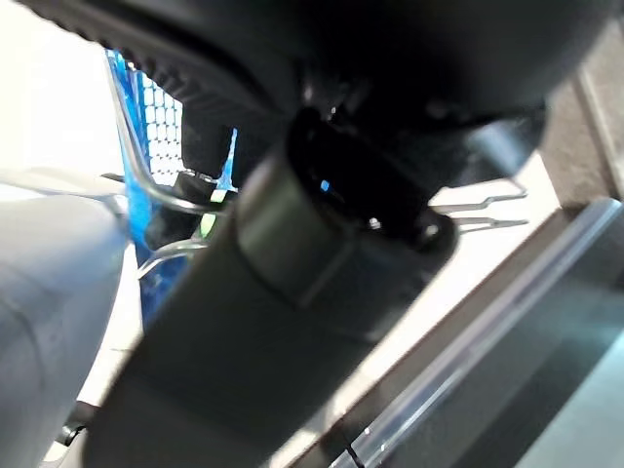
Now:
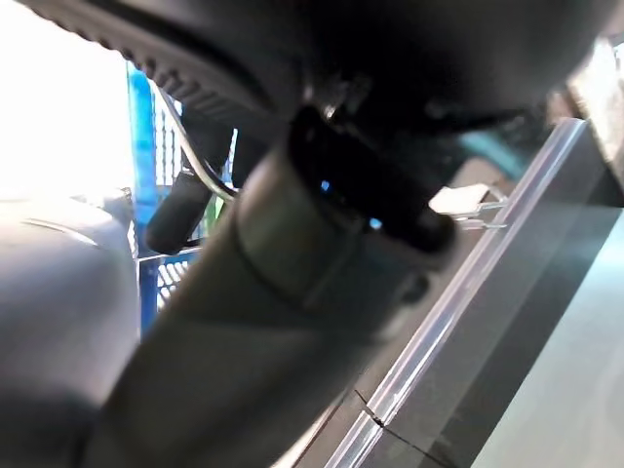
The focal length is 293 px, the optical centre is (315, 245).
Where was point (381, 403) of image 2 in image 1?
[367, 446]
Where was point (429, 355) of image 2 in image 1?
[430, 406]
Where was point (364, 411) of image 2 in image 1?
[346, 451]
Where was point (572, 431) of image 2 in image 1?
out of view
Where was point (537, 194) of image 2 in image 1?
[566, 263]
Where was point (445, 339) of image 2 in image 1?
[449, 393]
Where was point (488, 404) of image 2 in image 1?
out of view
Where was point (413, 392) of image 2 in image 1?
[406, 444]
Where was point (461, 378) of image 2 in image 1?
[459, 442]
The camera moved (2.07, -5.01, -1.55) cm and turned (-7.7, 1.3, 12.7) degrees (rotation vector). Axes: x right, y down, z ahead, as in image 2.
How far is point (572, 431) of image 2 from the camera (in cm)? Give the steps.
Same point in image 1: out of view, so can't triangulate
Depth by eye ≈ 58.7 cm
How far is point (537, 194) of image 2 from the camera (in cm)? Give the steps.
Same point in image 1: (566, 263)
Lens distortion: small
Corrected for the turn = (566, 263) rotated by (7.7, -1.3, -12.7) degrees = (551, 169)
Disparity in y = 169 − 194 = -25 px
Pixels from centre = 169 − 245 = -76 px
Depth = (focal length × move down − pixels from centre × move ahead) ÷ disparity = (293 × (-5.01) − (-76) × (-1.55)) ÷ (-25) = (-1467.93 − 117.8) ÷ (-25) = -1585.73 ÷ (-25) = 63.4 cm
